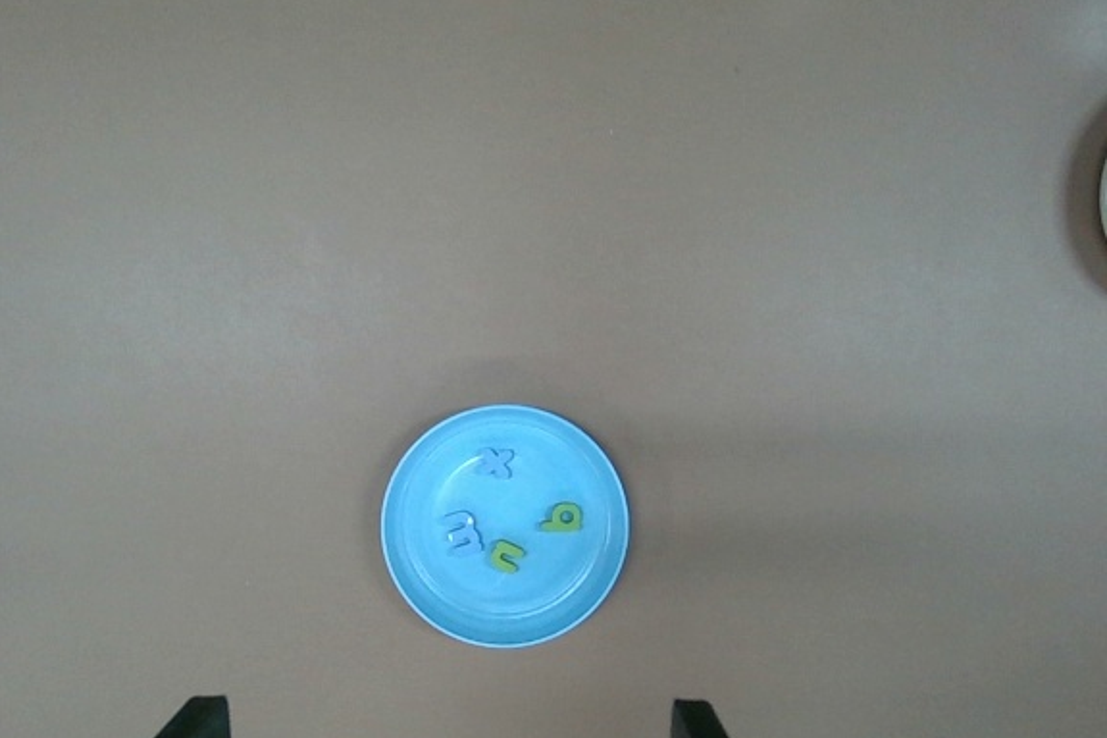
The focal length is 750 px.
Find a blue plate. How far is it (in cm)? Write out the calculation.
Location: (505, 503)
Endpoints: (382, 526), (628, 526)
Apparent size = 628 - 382 = 246 px
Actual size: about 20.0 cm
Depth = focal length * actual size / apparent size = 750 * 20.0 / 246 = 61.0 cm
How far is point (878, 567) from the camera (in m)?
0.639
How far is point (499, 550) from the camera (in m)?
0.622
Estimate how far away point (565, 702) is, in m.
0.648
